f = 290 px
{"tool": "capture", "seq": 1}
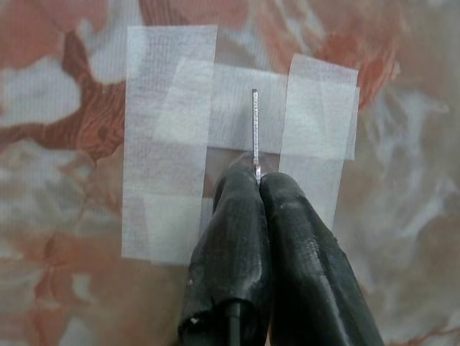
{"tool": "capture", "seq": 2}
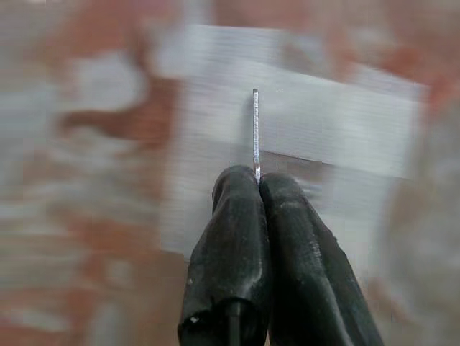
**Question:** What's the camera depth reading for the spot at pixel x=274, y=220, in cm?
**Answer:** 6.7 cm

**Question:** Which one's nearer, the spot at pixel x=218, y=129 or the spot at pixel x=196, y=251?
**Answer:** the spot at pixel x=196, y=251

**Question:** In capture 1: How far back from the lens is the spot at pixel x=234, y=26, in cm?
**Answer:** 11.6 cm

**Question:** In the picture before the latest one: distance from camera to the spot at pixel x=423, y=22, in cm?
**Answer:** 13.2 cm

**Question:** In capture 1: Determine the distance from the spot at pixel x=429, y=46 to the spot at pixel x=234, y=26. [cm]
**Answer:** 9.4 cm

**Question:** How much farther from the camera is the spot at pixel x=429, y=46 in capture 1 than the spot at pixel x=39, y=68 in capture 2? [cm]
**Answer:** 2.8 cm

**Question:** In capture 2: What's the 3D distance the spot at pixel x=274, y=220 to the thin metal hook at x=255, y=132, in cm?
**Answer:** 5.9 cm

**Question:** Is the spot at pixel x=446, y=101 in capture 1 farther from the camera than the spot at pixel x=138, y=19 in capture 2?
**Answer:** yes

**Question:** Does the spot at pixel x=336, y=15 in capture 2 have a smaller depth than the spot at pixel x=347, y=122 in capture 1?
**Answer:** yes

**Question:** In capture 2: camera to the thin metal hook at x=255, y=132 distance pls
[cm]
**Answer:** 12.0 cm

